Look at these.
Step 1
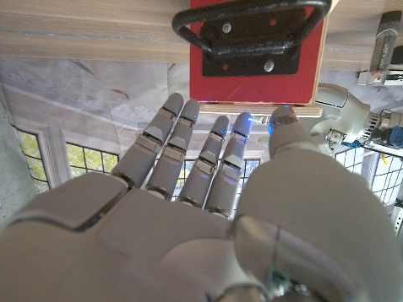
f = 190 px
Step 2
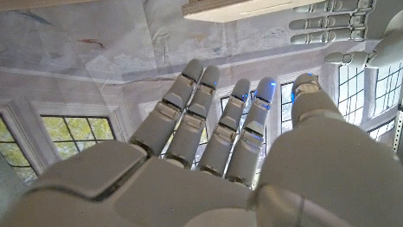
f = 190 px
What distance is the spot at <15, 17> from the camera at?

49.3 cm

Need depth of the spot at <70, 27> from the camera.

51.6 cm

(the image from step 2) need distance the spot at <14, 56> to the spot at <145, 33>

30.7 cm

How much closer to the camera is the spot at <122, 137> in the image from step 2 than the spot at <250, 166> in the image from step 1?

10.2 cm

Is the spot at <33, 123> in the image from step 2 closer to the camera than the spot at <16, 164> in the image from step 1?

Yes

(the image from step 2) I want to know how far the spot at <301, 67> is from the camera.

68.4 cm

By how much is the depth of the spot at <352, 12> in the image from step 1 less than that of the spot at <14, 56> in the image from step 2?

27.2 cm

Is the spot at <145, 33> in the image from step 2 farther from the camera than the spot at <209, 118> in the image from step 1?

No

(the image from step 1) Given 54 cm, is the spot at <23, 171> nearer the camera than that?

No

